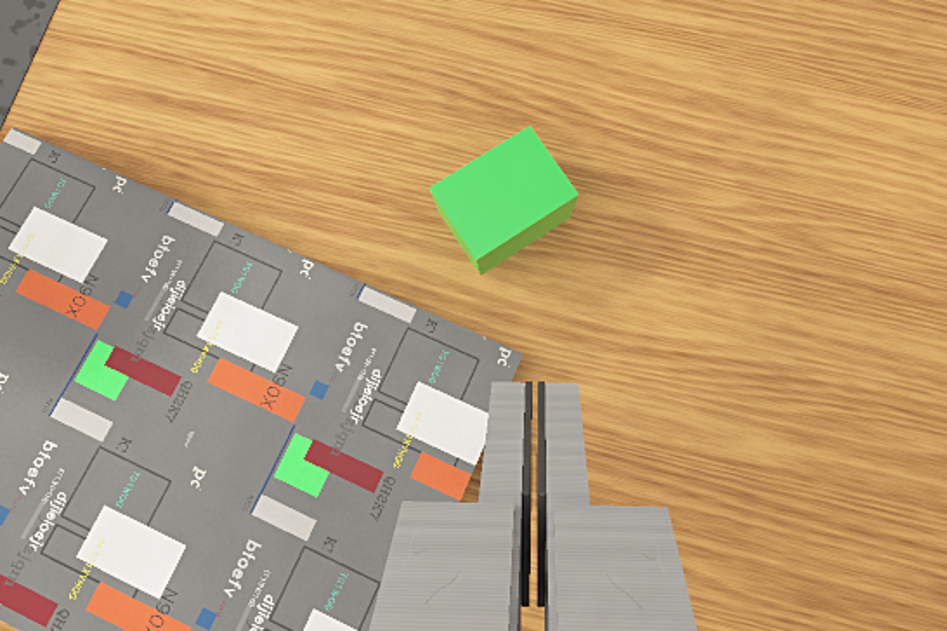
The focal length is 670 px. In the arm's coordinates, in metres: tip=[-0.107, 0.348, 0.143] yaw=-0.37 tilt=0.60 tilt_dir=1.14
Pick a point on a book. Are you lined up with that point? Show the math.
Book: at (188, 416)
Going straight down, the gripper lands at: (523, 413)
Offset right in the image ~ -0.108 m
Offset up in the image ~ -0.002 m
Image right, in the arm's axes = (cos(yaw), sin(yaw)) = (cos(-0.37), sin(-0.37)) = (0.932, -0.362)
Image up, in the arm's axes = (-sin(yaw), cos(yaw)) = (0.362, 0.932)
Move = offset right * image right + offset up * image up = -0.108 * (0.932, -0.362) + (-0.002) * (0.362, 0.932) = (-0.101, 0.037) m
Target = tip + move = (-0.107, 0.348) + (-0.101, 0.037) = (-0.208, 0.385) m
Length of the move = sqrt((-0.101)**2 + 0.037**2) = 0.108 m
Lined up (within 0.02 m)? 0.108 >= 0.02, so no
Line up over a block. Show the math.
Block: at (505, 200)
Going straight down, the gripper lands at: (523, 413)
Offset right in the image ~ -0.007 m
Offset up in the image ~ 0.067 m
Image right, in the arm's axes = (cos(yaw), sin(yaw)) = (cos(-0.37), sin(-0.37)) = (0.932, -0.362)
Image up, in the arm's axes = (-sin(yaw), cos(yaw)) = (0.362, 0.932)
Move = offset right * image right + offset up * image up = -0.007 * (0.932, -0.362) + 0.067 * (0.362, 0.932) = (0.018, 0.065) m
Target = tip + move = (-0.107, 0.348) + (0.018, 0.065) = (-0.089, 0.413) m
Length of the move = sqrt(0.018**2 + 0.065**2) = 0.067 m
Lined up already (within 0.02 m)? 0.067 >= 0.02, so no
